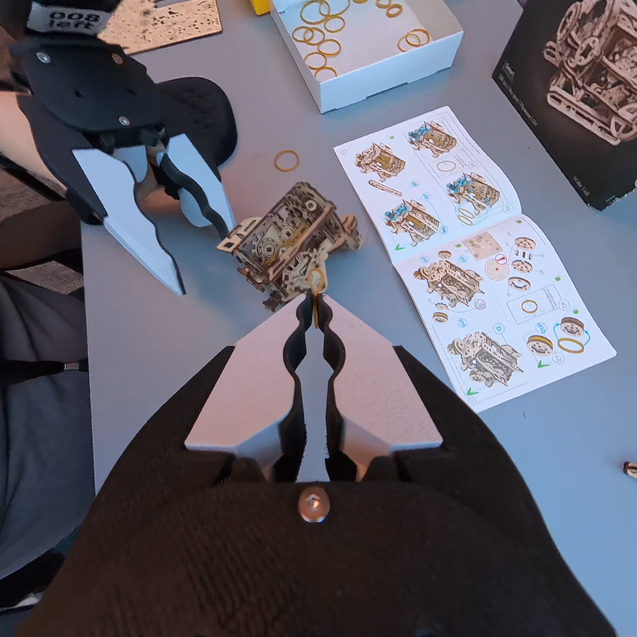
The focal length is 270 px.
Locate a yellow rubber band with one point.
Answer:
(315, 281)

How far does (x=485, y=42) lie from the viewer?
324mm

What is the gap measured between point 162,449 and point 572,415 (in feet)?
0.986

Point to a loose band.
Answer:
[286, 160]

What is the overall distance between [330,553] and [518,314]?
10.69 inches

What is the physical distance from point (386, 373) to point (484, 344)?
201 mm

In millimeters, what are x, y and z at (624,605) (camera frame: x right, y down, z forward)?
(220, 207, 192)

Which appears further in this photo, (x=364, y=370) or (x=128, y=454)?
(x=364, y=370)

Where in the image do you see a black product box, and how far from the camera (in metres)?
(551, 138), 0.275 metres

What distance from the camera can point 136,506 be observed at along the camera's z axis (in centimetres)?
5.4

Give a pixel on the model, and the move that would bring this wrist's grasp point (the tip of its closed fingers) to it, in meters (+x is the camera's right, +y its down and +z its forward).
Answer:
(286, 245), offset (-0.024, -0.044, 0.056)

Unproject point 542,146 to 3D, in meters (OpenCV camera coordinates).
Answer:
(0.239, -0.183, 0.285)

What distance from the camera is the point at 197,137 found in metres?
0.210

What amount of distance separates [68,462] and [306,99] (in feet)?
1.576

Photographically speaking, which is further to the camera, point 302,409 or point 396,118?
point 396,118

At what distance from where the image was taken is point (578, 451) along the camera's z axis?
21.7 cm

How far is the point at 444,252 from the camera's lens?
26.2 cm

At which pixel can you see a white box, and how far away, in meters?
[396,74], 0.302 meters

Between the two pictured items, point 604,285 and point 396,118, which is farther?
point 396,118

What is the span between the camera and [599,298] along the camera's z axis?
0.801ft

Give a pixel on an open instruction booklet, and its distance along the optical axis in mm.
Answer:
[482,258], 255 mm

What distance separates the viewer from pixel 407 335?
247 millimetres

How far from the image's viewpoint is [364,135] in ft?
0.995
